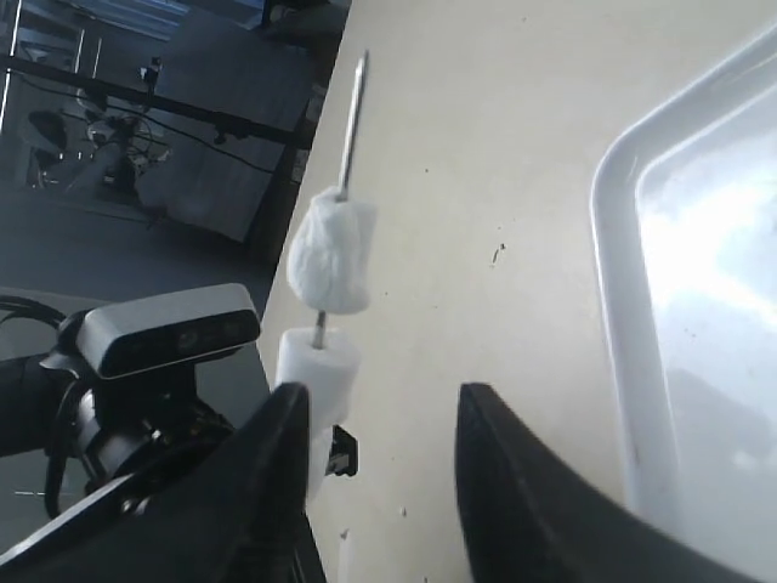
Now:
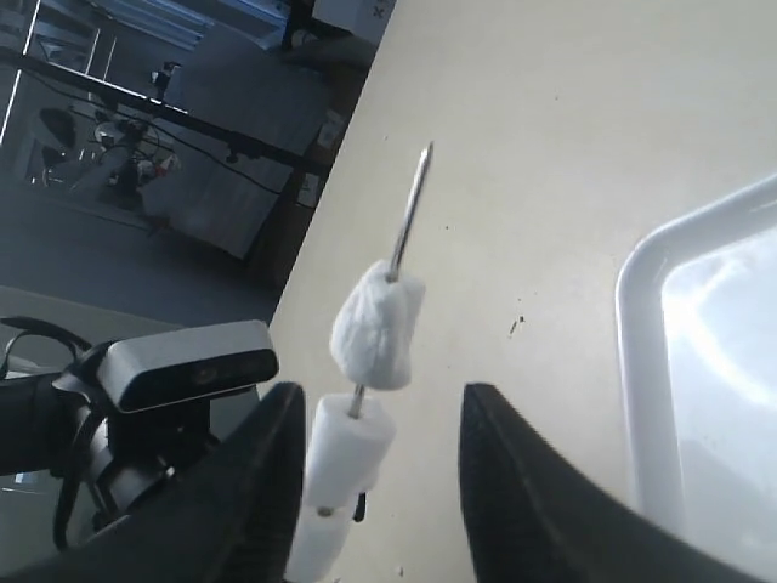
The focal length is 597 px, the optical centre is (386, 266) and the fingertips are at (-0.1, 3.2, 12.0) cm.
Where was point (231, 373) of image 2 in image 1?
[212, 336]
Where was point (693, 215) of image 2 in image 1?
[662, 107]
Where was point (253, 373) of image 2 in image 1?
[235, 335]
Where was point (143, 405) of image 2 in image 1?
[125, 370]
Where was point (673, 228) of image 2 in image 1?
[642, 125]
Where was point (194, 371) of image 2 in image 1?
[174, 334]
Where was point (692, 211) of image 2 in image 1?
[660, 104]
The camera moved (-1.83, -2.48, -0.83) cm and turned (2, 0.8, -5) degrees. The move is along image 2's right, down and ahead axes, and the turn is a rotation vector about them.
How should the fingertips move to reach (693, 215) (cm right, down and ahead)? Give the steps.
In image 1: (662, 107)
Lens distortion: small
Corrected for the turn = (662, 107) rotated by (-2, -0.8, 5) degrees = (662, 154)
Disparity in y = 154 - 215 = -61 px
Pixels from centre = 154 - 266 = -112 px
Depth = (focal length * move down - pixels from centre * move ahead) / disparity = (597 * (-2.48) - (-112) * (-0.83)) / (-61) = (-1480.56 - 92.96) / (-61) = -1573.52 / (-61) = 25.8 cm
Right of the camera = (x - centre x) * depth / focal length = (693 - 386) * 25.8 / 597 = 13.3 cm
Down from the camera = (y - centre y) * depth / focal length = (215 - 266) * 25.8 / 597 = -2.2 cm
From the fingertips = (right, down, depth) - fingertips = (13.3, -2.2, 25.8) - (-0.1, 3.2, 12.0) = (13.4, -5.4, 13.8) cm
Would closing now pinch that exact spot? no
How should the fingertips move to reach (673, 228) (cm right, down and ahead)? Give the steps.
In image 1: (642, 125)
Lens distortion: small
Corrected for the turn = (642, 125) rotated by (-2, -0.8, 5) degrees = (641, 170)
Disparity in y = 170 - 228 = -58 px
Pixels from centre = 170 - 266 = -96 px
Depth = (focal length * move down - pixels from centre * move ahead) / disparity = (597 * (-2.48) - (-96) * (-0.83)) / (-58) = (-1480.56 - 79.68) / (-58) = -1560.24 / (-58) = 26.9 cm
Right of the camera = (x - centre x) * depth / focal length = (673 - 386) * 26.9 / 597 = 12.9 cm
Down from the camera = (y - centre y) * depth / focal length = (228 - 266) * 26.9 / 597 = -1.7 cm
From the fingertips = (right, down, depth) - fingertips = (12.9, -1.7, 26.9) - (-0.1, 3.2, 12.0) = (13.0, -4.9, 14.9) cm
Would closing now pinch that exact spot? no
